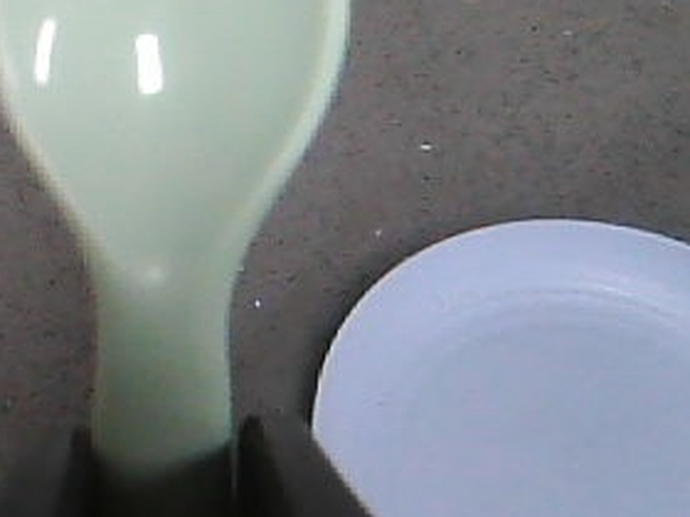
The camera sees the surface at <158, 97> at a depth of 13.0 centimetres.
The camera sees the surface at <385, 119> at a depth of 60.2 centimetres.
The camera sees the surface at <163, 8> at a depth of 13.1 centimetres.
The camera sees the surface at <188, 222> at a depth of 12.3 centimetres.
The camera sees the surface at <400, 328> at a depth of 50.7 centimetres.
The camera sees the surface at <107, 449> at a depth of 11.4 centimetres.
